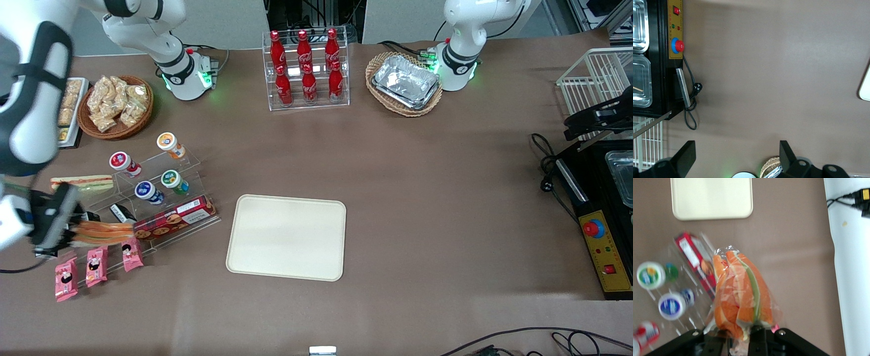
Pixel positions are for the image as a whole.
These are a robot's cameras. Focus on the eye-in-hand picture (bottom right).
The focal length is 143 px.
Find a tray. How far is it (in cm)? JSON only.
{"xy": [711, 197], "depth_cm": 47.9}
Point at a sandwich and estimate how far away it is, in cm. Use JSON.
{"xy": [740, 296], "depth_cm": 11.7}
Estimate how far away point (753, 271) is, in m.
0.14
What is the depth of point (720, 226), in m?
0.49
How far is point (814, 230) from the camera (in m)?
0.50
